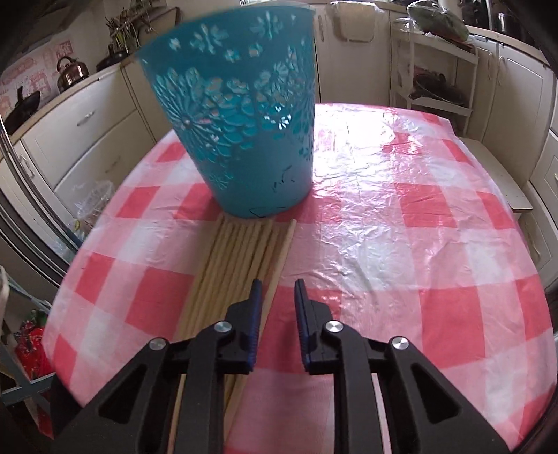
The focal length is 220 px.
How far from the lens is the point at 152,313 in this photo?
140 millimetres

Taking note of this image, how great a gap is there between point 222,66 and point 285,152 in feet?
0.244

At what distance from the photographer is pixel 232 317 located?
3.49 inches

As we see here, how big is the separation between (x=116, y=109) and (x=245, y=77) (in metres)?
1.375

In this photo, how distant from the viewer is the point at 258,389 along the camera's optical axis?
101mm

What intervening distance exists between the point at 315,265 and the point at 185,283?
10.2 centimetres

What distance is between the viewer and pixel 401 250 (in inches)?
5.66

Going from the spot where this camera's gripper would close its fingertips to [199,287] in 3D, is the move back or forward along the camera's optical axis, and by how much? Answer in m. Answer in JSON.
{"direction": "forward", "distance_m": 0.023}

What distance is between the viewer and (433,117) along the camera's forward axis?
0.273 meters

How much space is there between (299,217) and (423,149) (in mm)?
198

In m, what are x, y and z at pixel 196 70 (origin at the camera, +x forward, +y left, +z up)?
(0.080, 0.042, 0.084)

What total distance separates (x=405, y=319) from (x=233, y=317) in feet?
0.343

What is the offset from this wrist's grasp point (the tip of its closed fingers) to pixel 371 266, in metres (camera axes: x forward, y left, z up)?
(0.012, -0.064, 0.014)

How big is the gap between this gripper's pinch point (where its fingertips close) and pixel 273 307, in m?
0.014

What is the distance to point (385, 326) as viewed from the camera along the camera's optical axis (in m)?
0.113

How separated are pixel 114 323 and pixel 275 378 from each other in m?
0.145

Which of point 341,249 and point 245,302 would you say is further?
point 341,249

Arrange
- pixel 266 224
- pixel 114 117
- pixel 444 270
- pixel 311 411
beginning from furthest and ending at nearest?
pixel 114 117
pixel 266 224
pixel 444 270
pixel 311 411

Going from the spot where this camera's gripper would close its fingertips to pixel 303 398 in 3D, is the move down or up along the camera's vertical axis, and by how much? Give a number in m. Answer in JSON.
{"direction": "down", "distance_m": 0.056}

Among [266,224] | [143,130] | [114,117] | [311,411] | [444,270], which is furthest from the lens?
[143,130]

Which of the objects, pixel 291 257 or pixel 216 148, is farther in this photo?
pixel 291 257

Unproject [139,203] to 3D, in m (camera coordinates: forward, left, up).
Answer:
(0.231, 0.179, 0.039)

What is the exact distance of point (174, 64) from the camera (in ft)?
0.247

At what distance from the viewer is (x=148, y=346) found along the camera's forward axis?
62 mm

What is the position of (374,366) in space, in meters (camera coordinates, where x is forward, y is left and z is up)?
(0.066, -0.037, -0.052)

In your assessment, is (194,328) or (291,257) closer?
(194,328)

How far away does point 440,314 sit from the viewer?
10.6cm
